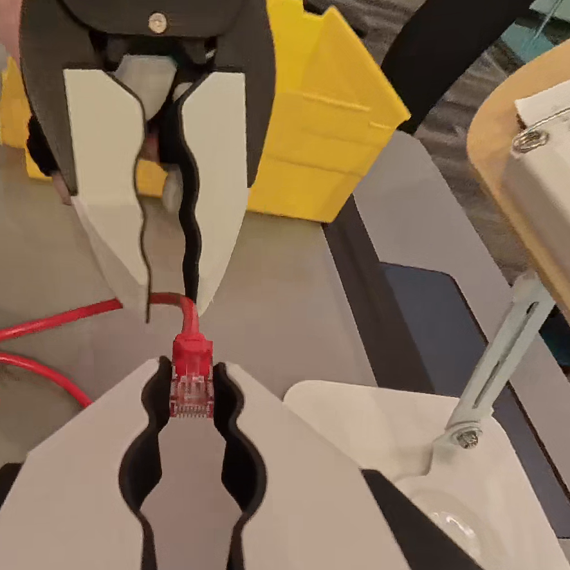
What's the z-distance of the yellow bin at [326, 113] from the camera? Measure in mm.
431 mm
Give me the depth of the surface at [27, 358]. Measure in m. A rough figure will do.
0.28 m
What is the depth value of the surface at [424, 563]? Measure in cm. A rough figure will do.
7 cm
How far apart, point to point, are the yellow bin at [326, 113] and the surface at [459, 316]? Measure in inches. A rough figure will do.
8 in
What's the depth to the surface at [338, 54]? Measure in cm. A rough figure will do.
56 cm
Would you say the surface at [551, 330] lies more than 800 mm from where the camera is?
yep
